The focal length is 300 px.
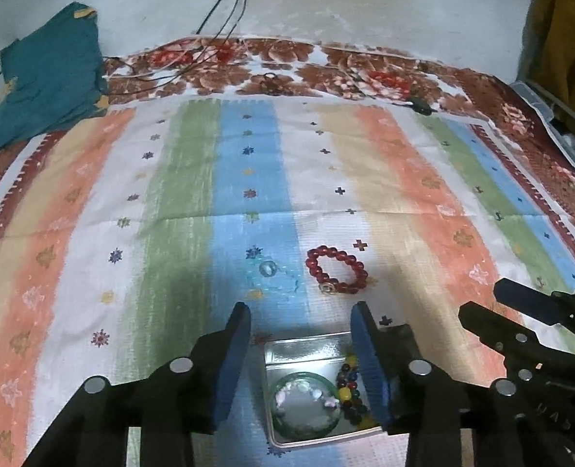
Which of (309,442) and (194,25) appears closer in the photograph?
(309,442)

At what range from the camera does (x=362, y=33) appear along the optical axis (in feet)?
2.76

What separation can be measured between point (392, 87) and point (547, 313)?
2.746 feet

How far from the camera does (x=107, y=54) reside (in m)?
0.76

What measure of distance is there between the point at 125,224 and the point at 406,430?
41.9cm

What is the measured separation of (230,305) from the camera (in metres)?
0.32

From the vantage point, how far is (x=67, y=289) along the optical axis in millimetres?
302

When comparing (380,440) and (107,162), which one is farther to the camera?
(107,162)

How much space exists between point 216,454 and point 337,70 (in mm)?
932

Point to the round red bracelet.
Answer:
[336,268]

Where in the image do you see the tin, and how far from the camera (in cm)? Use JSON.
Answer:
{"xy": [295, 346], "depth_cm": 25.1}

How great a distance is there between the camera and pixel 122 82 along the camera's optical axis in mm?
692

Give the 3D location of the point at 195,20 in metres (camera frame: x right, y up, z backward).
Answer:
(-0.305, 0.687, -0.753)

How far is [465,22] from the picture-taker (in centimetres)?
77.3

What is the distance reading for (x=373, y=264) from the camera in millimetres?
377

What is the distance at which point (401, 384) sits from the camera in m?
0.07

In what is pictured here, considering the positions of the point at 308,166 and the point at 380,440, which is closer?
the point at 380,440

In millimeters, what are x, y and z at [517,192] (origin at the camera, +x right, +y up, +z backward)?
(543, 99, -550)

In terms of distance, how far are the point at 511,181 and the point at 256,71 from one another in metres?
0.75
